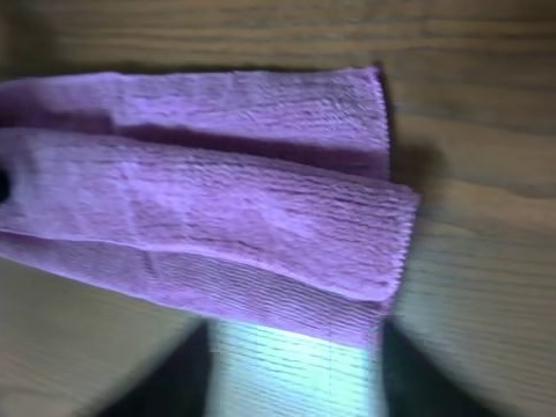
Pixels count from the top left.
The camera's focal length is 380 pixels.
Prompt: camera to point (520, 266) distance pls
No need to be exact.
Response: About 16 cm.

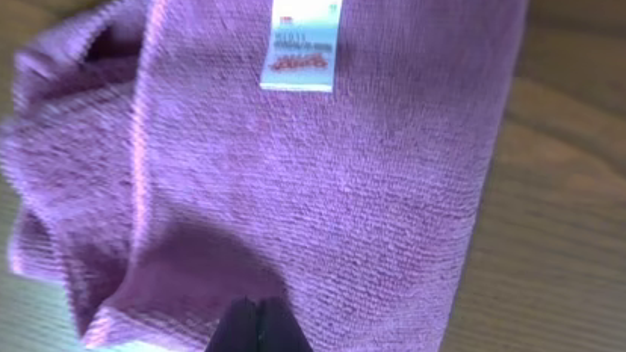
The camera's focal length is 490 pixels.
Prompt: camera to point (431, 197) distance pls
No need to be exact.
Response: About 17 cm.

